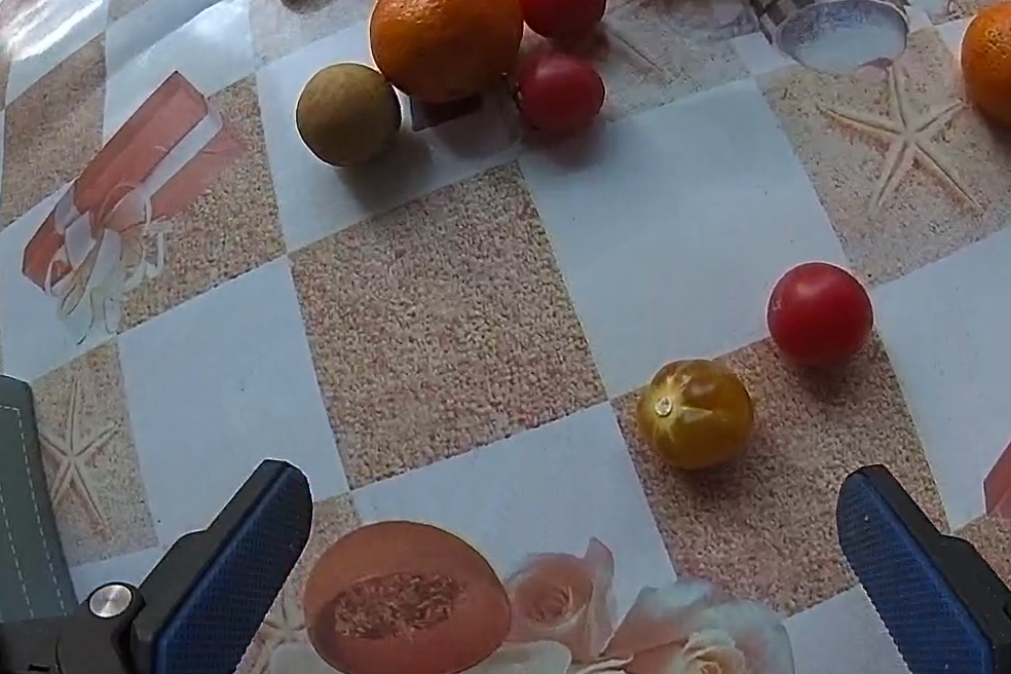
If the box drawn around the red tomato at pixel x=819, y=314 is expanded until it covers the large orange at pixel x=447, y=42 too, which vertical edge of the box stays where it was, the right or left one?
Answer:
right
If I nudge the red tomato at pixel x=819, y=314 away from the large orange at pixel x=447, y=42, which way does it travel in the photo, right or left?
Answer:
right
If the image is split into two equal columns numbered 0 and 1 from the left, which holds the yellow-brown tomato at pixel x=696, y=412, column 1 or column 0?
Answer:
column 1
